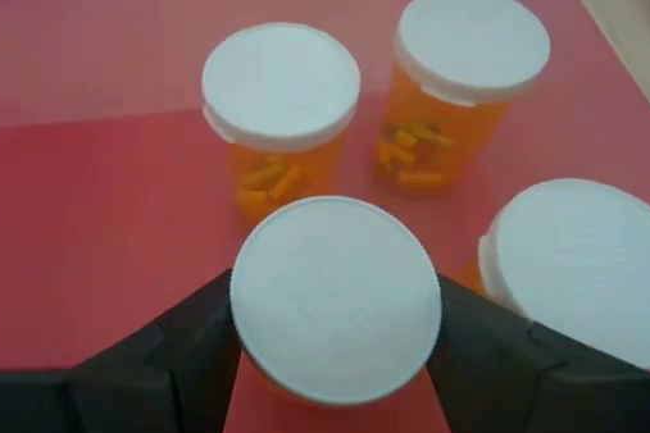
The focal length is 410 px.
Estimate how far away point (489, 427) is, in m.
0.070
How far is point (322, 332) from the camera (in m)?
0.085
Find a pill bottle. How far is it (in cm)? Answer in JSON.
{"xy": [471, 42], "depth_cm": 13.1}
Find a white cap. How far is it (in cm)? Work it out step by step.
Location: (336, 290)
Opposite edges: (276, 211), (394, 388)
Span in the image = sqrt((394 - 276)^2 + (388 - 211)^2) = 213 px
Physical span: about 4.6 cm
Depth = focal length * physical span / span in the image = 410 * 4.6 / 213 = 8.9 cm
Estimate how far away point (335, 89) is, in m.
0.125
